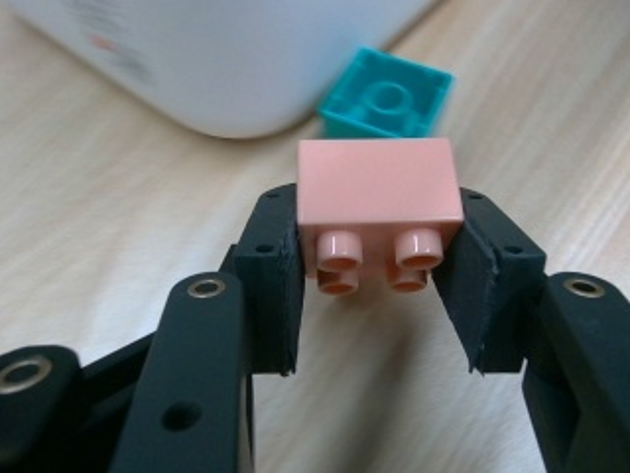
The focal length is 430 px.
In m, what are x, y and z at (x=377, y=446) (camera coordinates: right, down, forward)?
(0.015, 0.052, 0.104)

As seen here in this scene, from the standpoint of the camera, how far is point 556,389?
7.0 cm

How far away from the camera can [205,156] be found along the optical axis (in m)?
0.151

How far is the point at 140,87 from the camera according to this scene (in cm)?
13.6

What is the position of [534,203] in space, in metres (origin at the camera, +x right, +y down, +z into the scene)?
(0.071, -0.010, 0.133)

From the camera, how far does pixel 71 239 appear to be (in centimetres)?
13.9

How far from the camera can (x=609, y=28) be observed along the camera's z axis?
170 millimetres

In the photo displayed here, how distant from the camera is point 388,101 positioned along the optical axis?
136mm

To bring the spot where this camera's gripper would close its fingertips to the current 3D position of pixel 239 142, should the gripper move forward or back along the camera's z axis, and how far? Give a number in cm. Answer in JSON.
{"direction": "forward", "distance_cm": 4.6}

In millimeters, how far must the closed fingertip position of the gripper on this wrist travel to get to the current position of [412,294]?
31

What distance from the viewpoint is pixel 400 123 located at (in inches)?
4.89

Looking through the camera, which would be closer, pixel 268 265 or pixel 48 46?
pixel 268 265

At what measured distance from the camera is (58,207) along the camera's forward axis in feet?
0.475

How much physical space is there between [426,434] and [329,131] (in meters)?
0.092

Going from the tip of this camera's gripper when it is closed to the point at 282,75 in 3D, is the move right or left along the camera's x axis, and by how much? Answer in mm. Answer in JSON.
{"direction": "left", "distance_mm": 21}

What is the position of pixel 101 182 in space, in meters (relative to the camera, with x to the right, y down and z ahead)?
(-0.072, -0.018, 0.149)

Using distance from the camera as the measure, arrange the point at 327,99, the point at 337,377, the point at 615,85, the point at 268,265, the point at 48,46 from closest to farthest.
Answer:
the point at 268,265
the point at 337,377
the point at 327,99
the point at 615,85
the point at 48,46

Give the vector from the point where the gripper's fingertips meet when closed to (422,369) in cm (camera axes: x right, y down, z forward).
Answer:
(1.6, 4.0, 0.5)

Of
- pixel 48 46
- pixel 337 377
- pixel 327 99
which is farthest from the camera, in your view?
pixel 48 46

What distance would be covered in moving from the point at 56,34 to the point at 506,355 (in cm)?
18.3

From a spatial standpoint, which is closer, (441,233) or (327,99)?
(441,233)

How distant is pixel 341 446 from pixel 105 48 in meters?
0.130

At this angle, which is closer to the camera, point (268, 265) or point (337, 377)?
point (268, 265)

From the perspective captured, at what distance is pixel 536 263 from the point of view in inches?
2.91

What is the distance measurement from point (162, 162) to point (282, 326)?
0.094 meters

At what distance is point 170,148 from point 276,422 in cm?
9.9

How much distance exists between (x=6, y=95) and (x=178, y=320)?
158 mm
